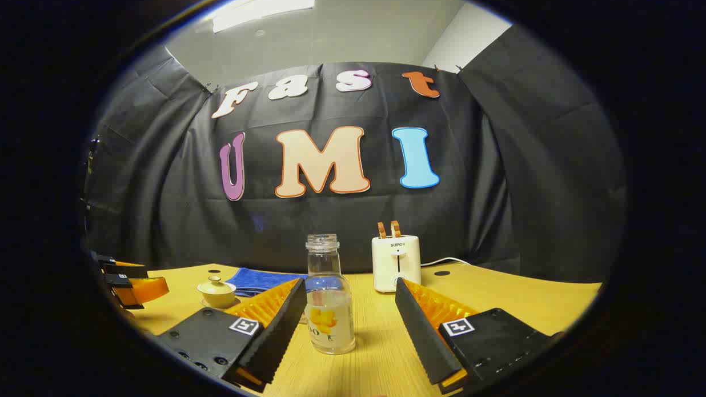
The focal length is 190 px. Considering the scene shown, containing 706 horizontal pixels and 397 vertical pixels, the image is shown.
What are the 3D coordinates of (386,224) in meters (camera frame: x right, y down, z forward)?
(0.122, 0.104, 0.635)

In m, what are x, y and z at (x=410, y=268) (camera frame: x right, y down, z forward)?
(0.138, 0.190, 0.391)

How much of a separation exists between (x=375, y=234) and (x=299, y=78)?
0.975 m

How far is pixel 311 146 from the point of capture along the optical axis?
667 mm

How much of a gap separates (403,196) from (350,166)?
23.0 cm

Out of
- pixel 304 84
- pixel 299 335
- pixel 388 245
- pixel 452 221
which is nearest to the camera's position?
pixel 299 335

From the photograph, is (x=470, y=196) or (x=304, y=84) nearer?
(x=470, y=196)

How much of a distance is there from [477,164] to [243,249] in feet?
3.587

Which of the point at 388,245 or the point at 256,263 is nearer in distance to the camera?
the point at 388,245

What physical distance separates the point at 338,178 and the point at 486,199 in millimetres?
619

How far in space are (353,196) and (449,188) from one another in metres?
0.376

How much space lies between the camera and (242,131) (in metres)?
0.695

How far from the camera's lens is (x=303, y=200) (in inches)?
25.58

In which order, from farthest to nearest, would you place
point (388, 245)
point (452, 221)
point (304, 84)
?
point (304, 84), point (452, 221), point (388, 245)

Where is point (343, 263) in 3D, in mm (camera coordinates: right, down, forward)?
(-38, 273, 636)

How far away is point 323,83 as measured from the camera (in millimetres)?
757

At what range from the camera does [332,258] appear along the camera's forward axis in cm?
18.6

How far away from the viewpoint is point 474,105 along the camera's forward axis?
67.2cm

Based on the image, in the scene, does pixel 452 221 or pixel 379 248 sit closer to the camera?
pixel 379 248

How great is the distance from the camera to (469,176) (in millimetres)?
635

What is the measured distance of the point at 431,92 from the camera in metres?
0.727

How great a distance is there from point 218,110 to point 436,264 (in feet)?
4.814

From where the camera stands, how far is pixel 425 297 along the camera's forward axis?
0.329ft
